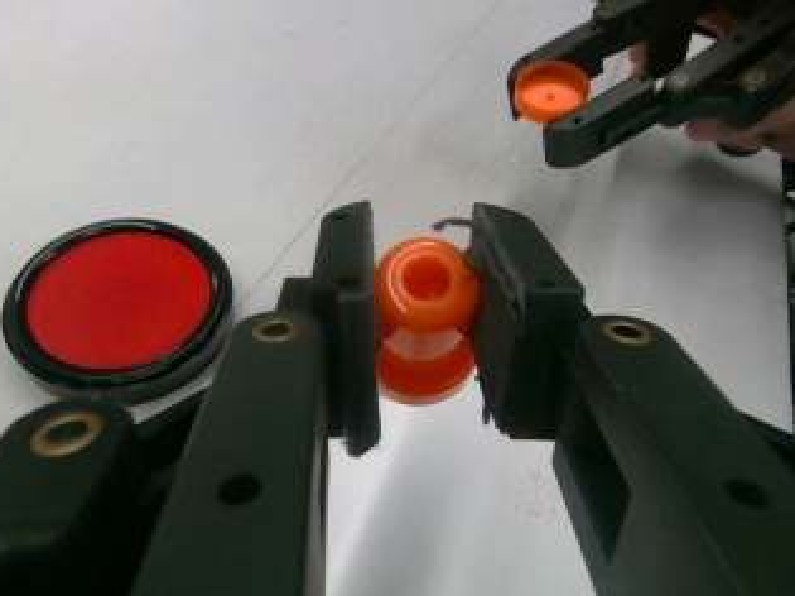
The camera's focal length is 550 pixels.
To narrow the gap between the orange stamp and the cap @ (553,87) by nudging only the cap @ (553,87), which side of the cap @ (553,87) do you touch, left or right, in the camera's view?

right

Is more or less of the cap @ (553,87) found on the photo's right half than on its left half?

more

